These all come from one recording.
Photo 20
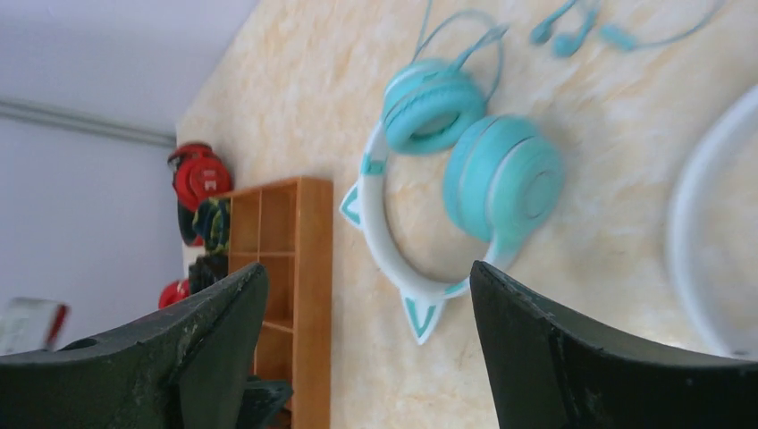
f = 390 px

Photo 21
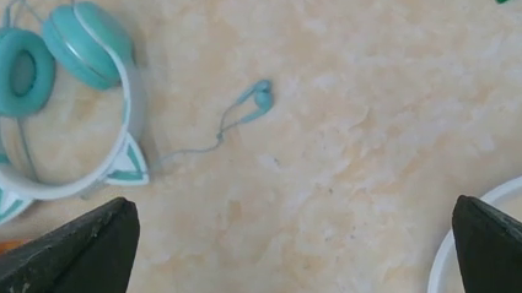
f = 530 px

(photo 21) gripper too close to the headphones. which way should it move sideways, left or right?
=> right
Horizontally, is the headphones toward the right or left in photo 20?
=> right
